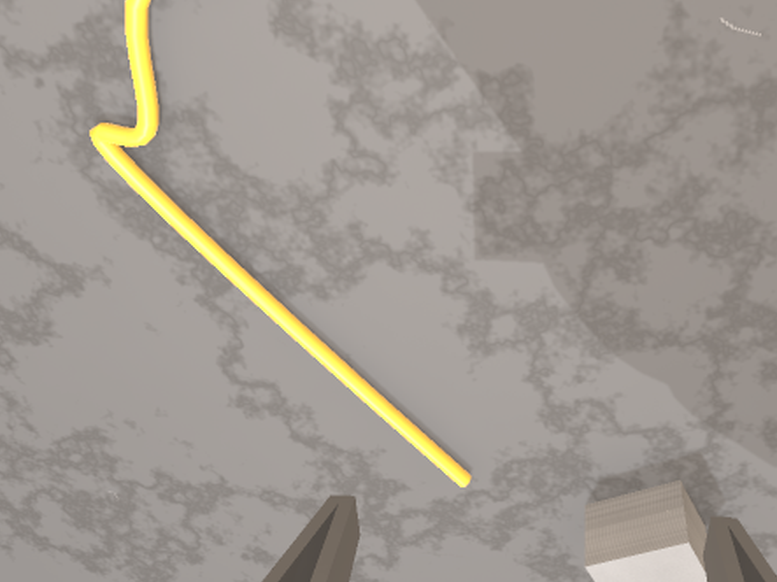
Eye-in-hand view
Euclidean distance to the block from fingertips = 22.5 centimetres.
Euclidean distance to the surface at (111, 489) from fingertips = 33.6 centimetres.
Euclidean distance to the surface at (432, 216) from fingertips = 17.8 centimetres.
